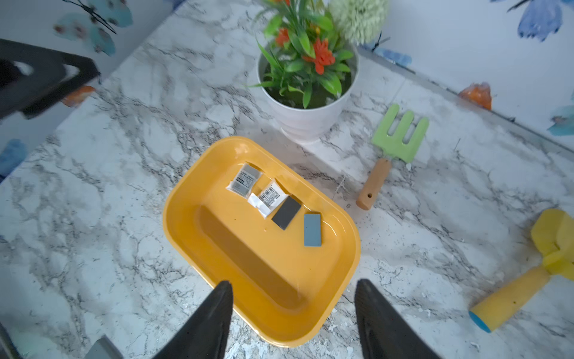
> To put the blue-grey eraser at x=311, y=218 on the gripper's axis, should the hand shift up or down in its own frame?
Move the gripper down.
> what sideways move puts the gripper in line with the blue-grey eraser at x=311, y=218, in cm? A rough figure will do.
Just about 3 cm to the right.
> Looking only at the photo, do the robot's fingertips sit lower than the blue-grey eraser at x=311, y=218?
Yes.
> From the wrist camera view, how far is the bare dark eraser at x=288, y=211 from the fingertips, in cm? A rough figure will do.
About 22 cm straight-line.
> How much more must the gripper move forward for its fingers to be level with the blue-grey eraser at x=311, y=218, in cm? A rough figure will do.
18 cm along the approach axis.
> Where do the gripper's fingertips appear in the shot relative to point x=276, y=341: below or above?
The gripper's fingertips appear above point x=276, y=341 in the shot.
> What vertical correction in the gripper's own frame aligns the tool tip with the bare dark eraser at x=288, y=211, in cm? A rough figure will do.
It's 9 cm down in the gripper's frame.
